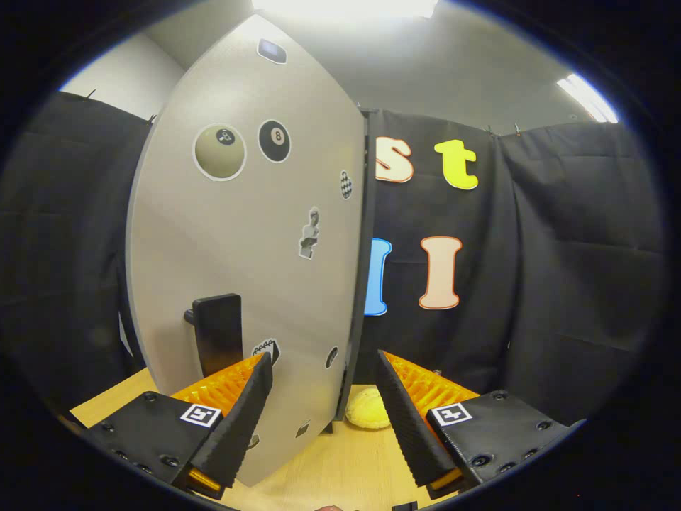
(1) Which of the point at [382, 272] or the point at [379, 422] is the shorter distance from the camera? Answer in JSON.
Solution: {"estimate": "point at [379, 422]"}
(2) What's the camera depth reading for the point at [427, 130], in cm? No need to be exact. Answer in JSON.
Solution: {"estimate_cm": 89}
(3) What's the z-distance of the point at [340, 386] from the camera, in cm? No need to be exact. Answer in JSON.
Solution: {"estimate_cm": 46}
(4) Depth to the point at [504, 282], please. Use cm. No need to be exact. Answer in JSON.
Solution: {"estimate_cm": 81}
